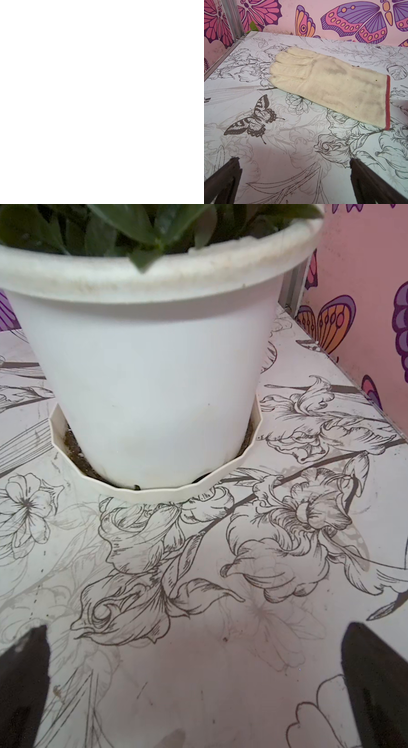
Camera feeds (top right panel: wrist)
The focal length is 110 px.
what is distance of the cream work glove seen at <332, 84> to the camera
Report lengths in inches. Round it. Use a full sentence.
From where the picture was taken, the cream work glove seen at <332, 84> is about 9 in away.

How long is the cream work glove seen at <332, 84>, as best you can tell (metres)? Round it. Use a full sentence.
Based on the photo, the length of the cream work glove seen at <332, 84> is estimated at 0.24 m.

